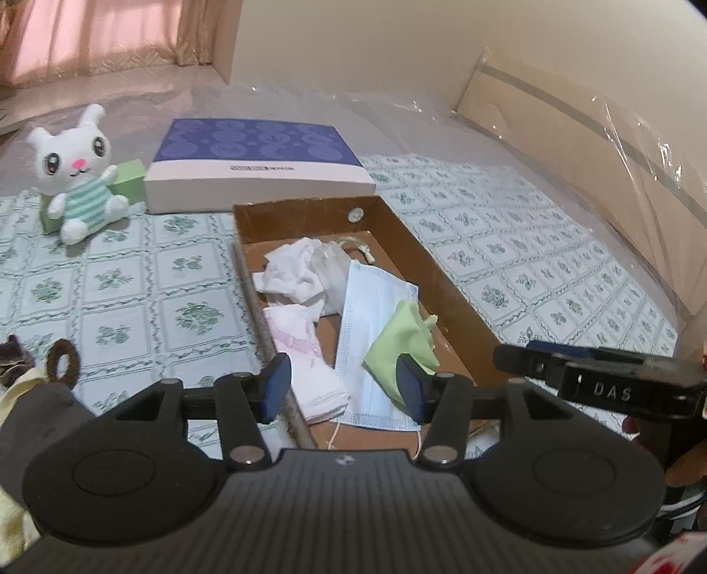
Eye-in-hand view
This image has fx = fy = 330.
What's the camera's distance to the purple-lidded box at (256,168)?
The purple-lidded box at (256,168) sits 46.7 cm from the camera.
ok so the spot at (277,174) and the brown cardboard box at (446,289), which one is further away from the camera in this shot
For the spot at (277,174) versus the brown cardboard box at (446,289), the deeper object is the spot at (277,174).
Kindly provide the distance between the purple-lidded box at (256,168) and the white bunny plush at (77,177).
The straight-line distance between the purple-lidded box at (256,168) and the white bunny plush at (77,177) is 26.9 cm.
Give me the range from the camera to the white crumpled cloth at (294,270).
Measured from the camera, the white crumpled cloth at (294,270) is 36.8 cm away.
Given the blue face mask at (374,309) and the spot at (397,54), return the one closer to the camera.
In the comparison between the blue face mask at (374,309) and the spot at (397,54), the closer to the camera is the blue face mask at (374,309).
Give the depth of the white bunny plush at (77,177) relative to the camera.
Measured from the camera, the white bunny plush at (77,177) is 31.0 cm away.
